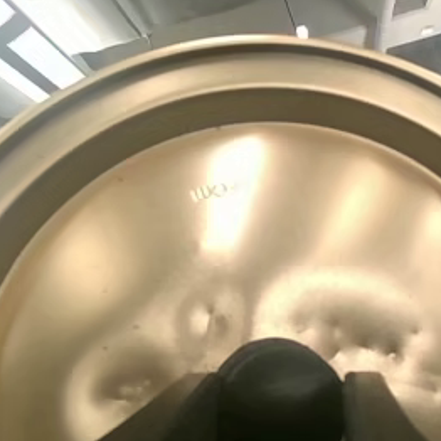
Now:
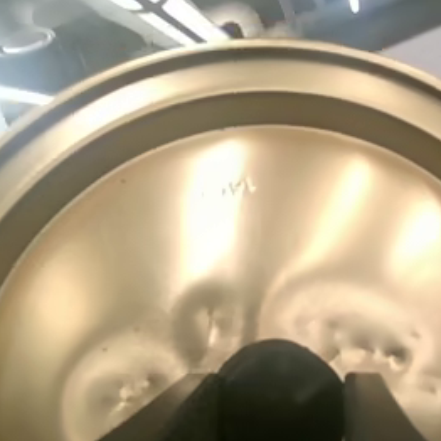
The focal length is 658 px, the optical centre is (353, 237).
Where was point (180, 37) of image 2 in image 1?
hidden
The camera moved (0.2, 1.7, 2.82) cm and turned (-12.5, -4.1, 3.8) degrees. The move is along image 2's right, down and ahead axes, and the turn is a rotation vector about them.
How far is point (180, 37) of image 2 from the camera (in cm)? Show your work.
Same point in image 1: hidden, so can't triangulate
Depth by eye ≈ 343.7 cm
